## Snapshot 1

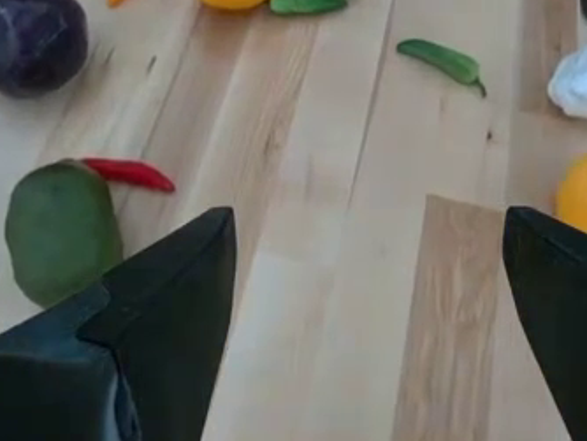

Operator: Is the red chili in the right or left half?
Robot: left
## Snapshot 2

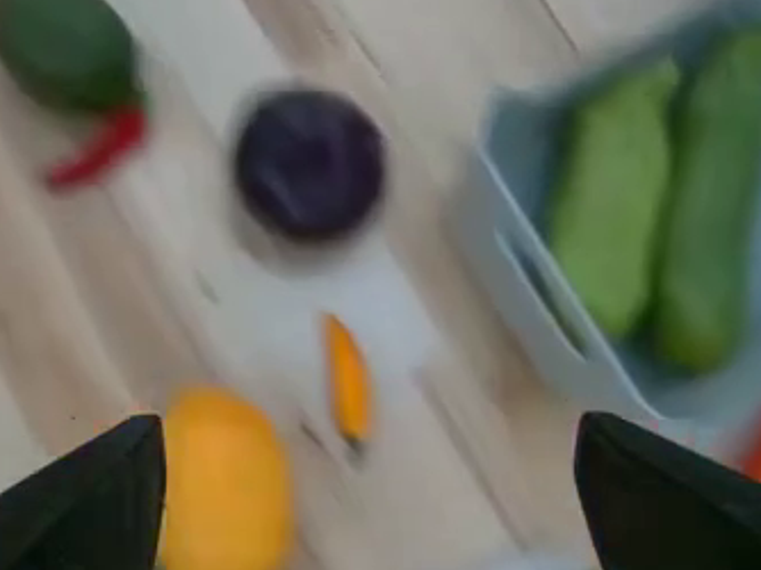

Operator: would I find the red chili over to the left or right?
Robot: left
